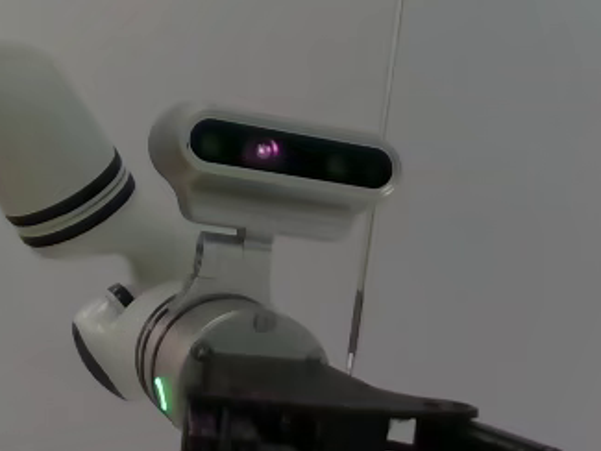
Checking: how far is point (474,185) from my camera right now, in mm? No need to be exact. 717
Of point (208,261) and point (63,402), which one is farther from the camera? point (63,402)
Say the depth of point (69,396). In mm, please. No need to be exact. 734
Point (498,36) — depth, in mm? No need to be exact. 708
what depth is point (461,65) at
In mm, please. No need to be exact. 711
Compute the norm of the vector from point (498,36) to point (404,196). In mm, please. No need to be exact. 118
depth from camera for point (404,196)
In mm, please. No need to be exact. 720
